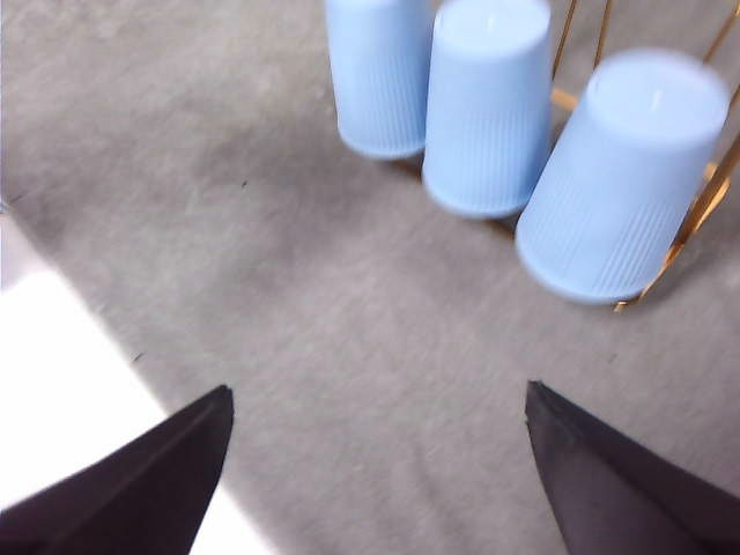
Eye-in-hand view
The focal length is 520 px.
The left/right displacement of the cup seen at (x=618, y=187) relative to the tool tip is 102 millimetres right.
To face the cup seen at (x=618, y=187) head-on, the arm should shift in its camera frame up.
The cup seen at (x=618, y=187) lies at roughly 225 millimetres from the camera.
